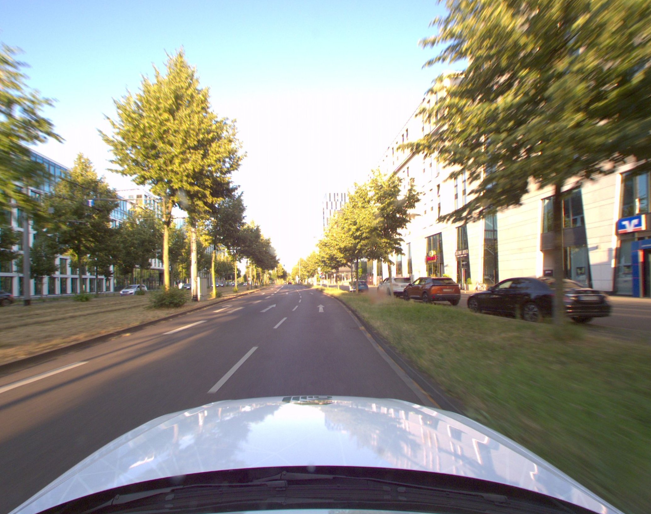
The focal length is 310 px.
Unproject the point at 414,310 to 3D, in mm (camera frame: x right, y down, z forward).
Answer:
(3513, 2147, 12393)

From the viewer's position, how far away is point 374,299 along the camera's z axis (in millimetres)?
19371

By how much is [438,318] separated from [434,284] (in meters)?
6.19

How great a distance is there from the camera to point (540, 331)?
679 centimetres

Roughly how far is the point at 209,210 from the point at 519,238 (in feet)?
79.3

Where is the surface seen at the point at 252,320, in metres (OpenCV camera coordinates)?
(-2.91, 2.50, 11.66)

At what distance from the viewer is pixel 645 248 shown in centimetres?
1762

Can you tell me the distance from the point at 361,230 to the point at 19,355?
47.7ft

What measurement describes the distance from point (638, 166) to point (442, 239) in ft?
111

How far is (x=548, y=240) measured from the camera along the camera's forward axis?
77.5 ft

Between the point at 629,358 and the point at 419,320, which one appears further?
the point at 419,320

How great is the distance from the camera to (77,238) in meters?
23.0

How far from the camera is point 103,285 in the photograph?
207 feet

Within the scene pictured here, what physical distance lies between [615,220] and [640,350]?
1782 centimetres

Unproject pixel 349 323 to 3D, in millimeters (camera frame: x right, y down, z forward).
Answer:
(860, 2440, 11187)

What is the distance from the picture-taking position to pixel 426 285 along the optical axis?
16623mm

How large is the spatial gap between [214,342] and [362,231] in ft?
32.9

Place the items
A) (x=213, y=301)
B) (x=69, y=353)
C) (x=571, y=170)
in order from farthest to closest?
1. (x=213, y=301)
2. (x=69, y=353)
3. (x=571, y=170)

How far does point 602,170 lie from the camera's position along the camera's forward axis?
5933mm

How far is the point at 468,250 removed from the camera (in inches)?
1311

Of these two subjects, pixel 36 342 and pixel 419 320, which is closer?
pixel 36 342

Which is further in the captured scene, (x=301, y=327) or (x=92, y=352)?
(x=301, y=327)

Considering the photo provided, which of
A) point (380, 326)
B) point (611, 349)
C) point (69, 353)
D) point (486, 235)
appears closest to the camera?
point (611, 349)
